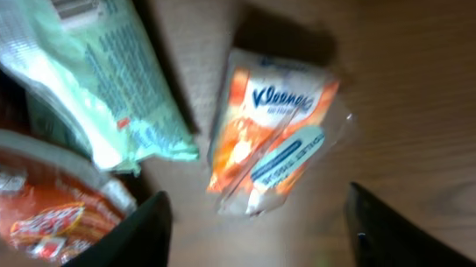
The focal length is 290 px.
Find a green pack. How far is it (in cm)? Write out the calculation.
Pixel: (87, 66)
Opposite edges: (21, 83), (144, 29)
Apparent span = sqrt((144 - 21)**2 + (83 - 29)**2) = 134 px
True span ~ 4.9 cm
Depth = focal length * true span / apparent span = 290 * 4.9 / 134 = 10.6 cm
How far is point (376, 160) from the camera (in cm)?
18.9
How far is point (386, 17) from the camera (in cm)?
13.9
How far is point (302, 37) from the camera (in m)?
0.143
